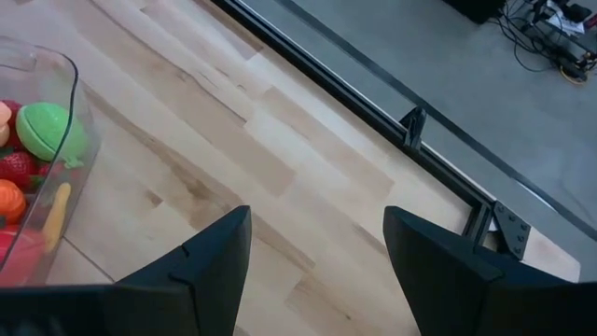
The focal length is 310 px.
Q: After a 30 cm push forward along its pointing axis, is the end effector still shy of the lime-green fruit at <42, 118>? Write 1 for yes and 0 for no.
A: 0
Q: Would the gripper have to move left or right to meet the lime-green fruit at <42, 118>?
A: Left
